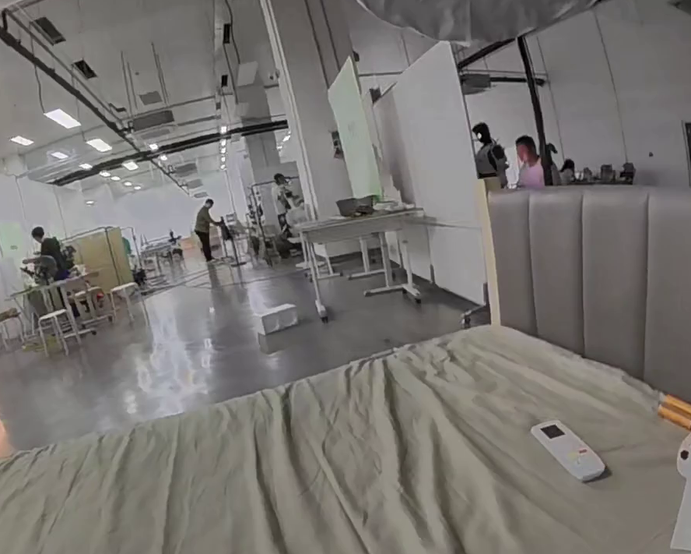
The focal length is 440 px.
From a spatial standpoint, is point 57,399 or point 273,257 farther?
point 273,257

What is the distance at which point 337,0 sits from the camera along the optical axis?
5.91 meters

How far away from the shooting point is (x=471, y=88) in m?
9.11

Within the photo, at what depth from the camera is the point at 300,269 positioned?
6.05 meters

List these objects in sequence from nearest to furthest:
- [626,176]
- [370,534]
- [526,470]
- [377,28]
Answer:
[370,534]
[526,470]
[377,28]
[626,176]

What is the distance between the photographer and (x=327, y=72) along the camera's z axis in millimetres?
5957

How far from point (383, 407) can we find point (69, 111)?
8.11 meters

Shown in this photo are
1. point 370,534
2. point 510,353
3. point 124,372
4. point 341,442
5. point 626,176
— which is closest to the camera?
point 370,534

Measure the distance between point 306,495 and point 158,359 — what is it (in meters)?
3.10

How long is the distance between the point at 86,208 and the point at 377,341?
20.525 feet

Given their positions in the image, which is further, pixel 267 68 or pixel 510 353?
pixel 267 68

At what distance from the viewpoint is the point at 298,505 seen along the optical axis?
54.7 centimetres

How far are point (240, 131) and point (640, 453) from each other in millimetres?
7573

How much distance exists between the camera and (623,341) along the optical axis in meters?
0.75

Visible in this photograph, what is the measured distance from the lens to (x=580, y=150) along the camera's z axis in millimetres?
8394

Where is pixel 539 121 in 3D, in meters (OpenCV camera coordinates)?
(0.656, -0.540, 1.376)

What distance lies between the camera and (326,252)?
5248mm

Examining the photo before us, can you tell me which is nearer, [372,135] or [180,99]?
[372,135]

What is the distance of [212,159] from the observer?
23.587 feet

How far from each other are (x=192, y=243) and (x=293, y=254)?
1703 mm

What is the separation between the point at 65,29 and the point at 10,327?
15.835 ft

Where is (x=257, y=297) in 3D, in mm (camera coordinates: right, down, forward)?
(-968, 215, 4853)

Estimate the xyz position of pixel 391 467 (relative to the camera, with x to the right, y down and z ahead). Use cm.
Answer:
(7.4, 27.6, 61.1)
